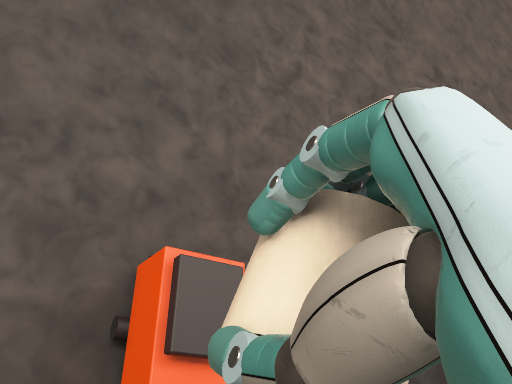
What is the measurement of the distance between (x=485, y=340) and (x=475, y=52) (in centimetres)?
121.3

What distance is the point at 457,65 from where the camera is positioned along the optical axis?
1074 millimetres

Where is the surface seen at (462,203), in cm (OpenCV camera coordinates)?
(3.9, 0.2, 9.2)

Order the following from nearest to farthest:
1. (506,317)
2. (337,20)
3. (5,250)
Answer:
(506,317), (5,250), (337,20)

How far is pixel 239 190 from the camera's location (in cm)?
66.5

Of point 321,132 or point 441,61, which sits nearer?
point 321,132

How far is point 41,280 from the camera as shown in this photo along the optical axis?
1.642 feet

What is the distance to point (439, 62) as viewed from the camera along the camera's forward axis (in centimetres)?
103.8

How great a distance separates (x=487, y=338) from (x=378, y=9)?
1.002 m

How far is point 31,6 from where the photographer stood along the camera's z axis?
0.584 meters

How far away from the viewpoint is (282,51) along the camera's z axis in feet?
2.597

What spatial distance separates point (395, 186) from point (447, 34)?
1.108 metres

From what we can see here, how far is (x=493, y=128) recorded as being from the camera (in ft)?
0.361

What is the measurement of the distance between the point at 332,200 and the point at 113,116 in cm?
46.0

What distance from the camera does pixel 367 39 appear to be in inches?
36.42

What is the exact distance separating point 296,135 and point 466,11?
702 millimetres

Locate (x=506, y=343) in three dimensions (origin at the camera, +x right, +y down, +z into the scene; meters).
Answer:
(0.037, 0.022, 0.072)

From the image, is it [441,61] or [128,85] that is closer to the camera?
[128,85]

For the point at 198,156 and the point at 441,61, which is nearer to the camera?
the point at 198,156

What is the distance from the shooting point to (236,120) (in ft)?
2.291

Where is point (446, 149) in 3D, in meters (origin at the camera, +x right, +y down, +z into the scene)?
(0.041, -0.009, 0.105)

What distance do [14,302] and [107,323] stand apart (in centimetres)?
9.5

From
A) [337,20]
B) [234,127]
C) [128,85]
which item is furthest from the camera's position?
[337,20]
